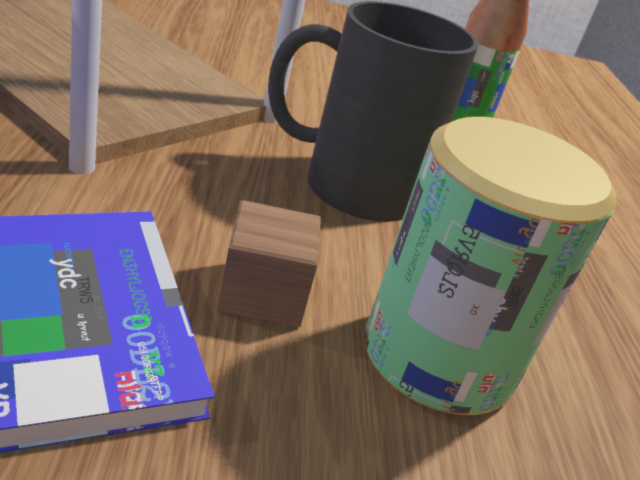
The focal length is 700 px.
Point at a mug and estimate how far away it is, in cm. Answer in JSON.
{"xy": [377, 103], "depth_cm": 37.8}
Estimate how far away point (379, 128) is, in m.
0.38
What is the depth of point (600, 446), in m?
0.31
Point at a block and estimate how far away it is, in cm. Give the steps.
Position in the image: (270, 264)
Edges: (260, 319), (282, 208)
Apparent size = sqrt((282 - 260)^2 + (319 - 208)^2) = 113 px
True size ≈ 5.3 cm
Depth = focal length * true size / apparent size = 700 * 5.3 / 113 = 32.8 cm
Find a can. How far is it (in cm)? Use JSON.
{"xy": [483, 261], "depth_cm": 25.5}
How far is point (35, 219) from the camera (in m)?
0.33
